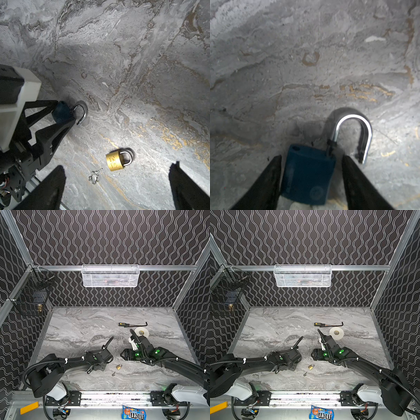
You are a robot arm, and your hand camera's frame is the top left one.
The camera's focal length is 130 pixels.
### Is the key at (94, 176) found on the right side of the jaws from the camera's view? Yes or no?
No.

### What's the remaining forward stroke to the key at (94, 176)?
Around 3.2 inches.

